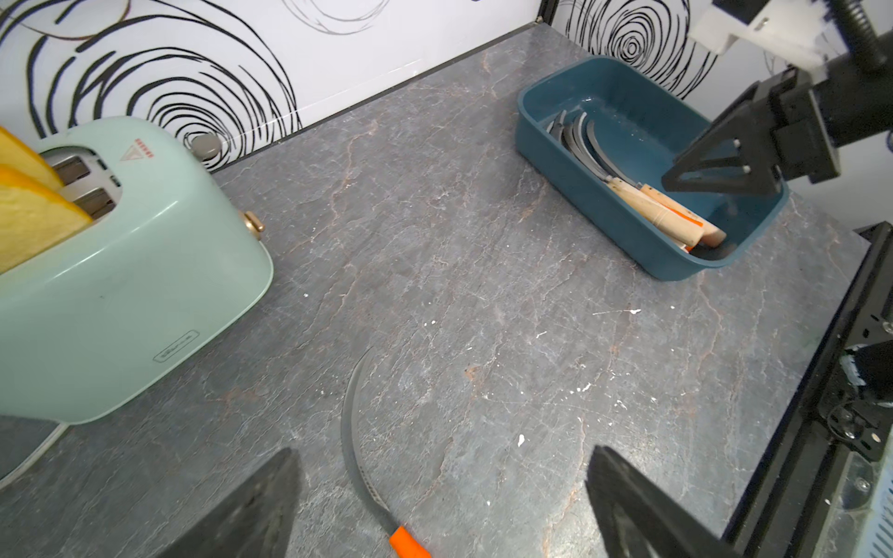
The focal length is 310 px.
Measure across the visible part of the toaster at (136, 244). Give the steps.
Physical size ≈ 23.3 cm
Edge pixels: (136, 118), (136, 395)
Apparent size = 395 - 118 = 277 px
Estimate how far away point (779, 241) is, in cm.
48.2
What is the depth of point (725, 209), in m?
0.49
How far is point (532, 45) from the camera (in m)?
0.66
